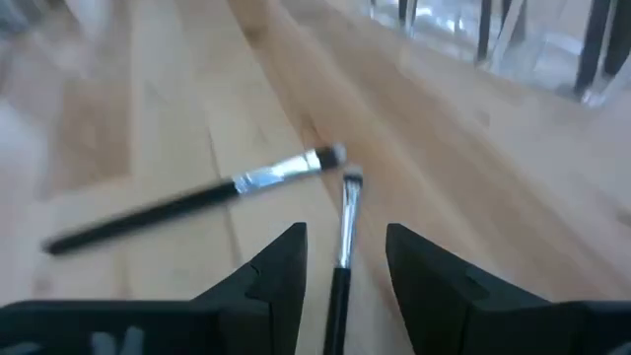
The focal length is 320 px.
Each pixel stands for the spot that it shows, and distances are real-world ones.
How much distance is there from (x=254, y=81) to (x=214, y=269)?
138mm

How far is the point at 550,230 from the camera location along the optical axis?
0.13 meters

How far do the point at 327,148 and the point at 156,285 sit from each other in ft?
0.33

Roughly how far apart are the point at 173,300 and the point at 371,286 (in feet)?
0.25

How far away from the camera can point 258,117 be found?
0.634ft

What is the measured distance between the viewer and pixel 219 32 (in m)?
0.28

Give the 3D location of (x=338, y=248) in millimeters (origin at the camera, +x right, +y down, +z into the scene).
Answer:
(9, 29, 131)

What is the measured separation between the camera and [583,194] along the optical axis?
138mm

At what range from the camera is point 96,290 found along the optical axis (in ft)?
0.42

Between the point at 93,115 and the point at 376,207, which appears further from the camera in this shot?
the point at 93,115

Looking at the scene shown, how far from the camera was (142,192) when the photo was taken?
16.0cm

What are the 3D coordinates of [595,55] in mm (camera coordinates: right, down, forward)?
(142, -62, 161)

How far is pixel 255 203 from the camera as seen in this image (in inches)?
5.89

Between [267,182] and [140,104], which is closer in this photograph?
[267,182]

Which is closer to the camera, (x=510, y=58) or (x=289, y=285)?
(x=289, y=285)

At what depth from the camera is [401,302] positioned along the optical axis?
9.2 cm

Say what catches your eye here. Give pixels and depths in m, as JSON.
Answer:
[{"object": "silver ferrule", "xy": [345, 247], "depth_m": 0.130}]

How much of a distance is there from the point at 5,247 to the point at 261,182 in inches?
4.78
